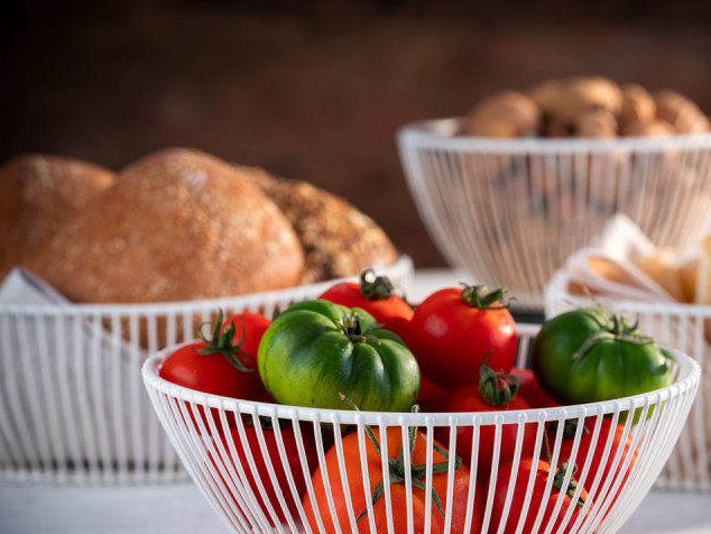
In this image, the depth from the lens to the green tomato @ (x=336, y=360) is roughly 0.738 meters.
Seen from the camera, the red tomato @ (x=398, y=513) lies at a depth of 0.739 meters.
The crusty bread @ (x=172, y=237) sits 1.037 meters from the camera.
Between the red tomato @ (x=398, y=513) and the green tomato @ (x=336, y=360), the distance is 0.073 meters.
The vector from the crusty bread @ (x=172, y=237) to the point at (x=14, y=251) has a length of 0.156 meters.
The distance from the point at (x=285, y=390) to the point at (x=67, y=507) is 0.281 meters.
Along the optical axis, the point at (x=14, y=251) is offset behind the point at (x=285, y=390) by 0.385 meters.
